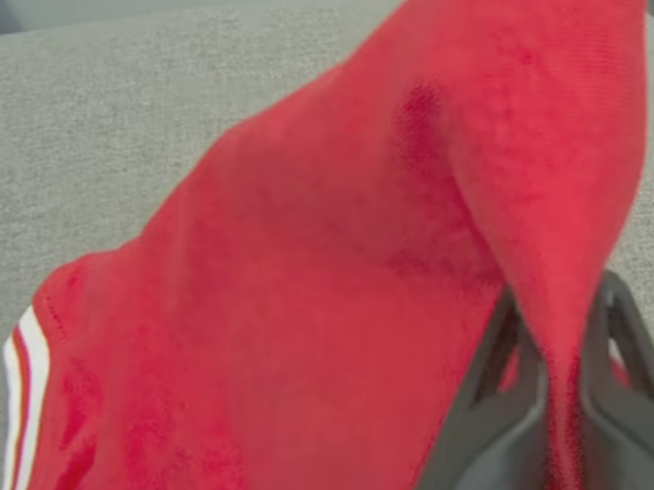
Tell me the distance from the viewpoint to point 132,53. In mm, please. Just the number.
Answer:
334
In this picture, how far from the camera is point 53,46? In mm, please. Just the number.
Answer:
344
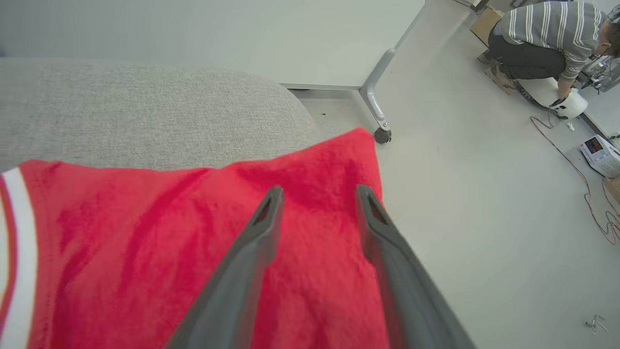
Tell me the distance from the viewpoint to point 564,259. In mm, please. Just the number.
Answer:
957
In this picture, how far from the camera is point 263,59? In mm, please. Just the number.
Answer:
611
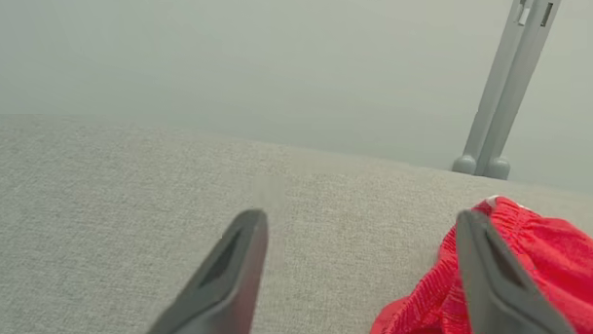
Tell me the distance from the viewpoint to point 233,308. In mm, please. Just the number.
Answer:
85
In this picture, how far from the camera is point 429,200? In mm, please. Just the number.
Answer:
384
